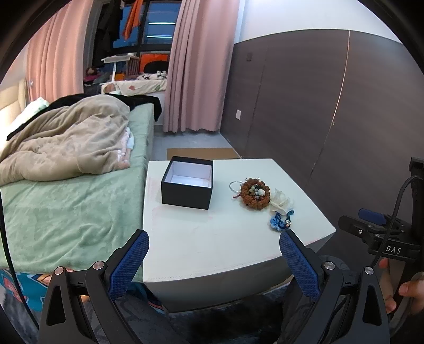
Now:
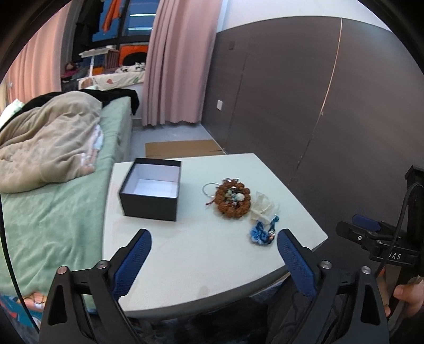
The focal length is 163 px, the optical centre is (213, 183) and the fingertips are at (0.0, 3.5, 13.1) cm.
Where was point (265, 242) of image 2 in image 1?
[282, 229]
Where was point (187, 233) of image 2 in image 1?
[218, 219]
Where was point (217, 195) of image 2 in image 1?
[242, 190]
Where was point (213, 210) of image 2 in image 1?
[239, 202]
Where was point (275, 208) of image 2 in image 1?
[290, 203]
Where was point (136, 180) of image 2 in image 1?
[171, 175]
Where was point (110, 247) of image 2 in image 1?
[150, 229]
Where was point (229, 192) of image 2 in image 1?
[252, 188]
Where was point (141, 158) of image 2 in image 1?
[176, 157]
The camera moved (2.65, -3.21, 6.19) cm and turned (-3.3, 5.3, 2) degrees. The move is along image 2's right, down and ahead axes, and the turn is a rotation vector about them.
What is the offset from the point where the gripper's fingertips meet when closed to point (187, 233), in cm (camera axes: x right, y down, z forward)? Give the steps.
In image 1: (218, 219)
Lens distortion: small
Without the rotation = (218, 219) rotated by (3.3, -5.3, -2) degrees = (204, 209)
Disparity in y = 209 - 233 = -24 px
Pixels from centre = 209 - 183 = 26 px
Depth = (focal length · move down - pixels from centre · move ahead) / disparity = (163 · (-3.21) - 26 · 6.19) / (-24) = (-523.23 - 160.94) / (-24) = -684.17 / (-24) = 28.5 cm
Right of the camera ≈ -4.6 cm
Down from the camera ≈ 9.0 cm
Offset = (right, down, depth) - fingertips = (-4.6, 9.0, 28.5) - (0.0, 3.5, 13.1) = (-4.6, 5.5, 15.4) cm
Between the fingers? no
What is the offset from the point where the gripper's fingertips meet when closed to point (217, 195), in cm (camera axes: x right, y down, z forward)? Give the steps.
In image 1: (242, 190)
Lens distortion: small
Without the rotation = (242, 190) rotated by (3.3, -5.3, -2) degrees = (227, 180)
Disparity in y = 180 - 195 = -15 px
Pixels from centre = 180 - 183 = -3 px
Depth = (focal length · move down - pixels from centre · move ahead) / disparity = (163 · (-3.21) - (-3) · 6.19) / (-15) = (-523.23 - (-18.57)) / (-15) = -504.66 / (-15) = 33.6 cm
Right of the camera = (x - centre x) · depth / focal length = (217 - 213) · 33.6 / 163 = 0.8 cm
Down from the camera = (y - centre y) · depth / focal length = (195 - 183) · 33.6 / 163 = 2.5 cm
Offset = (right, down, depth) - fingertips = (0.8, 2.5, 33.6) - (0.0, 3.5, 13.1) = (0.8, -1.0, 20.5) cm
Between the fingers? no
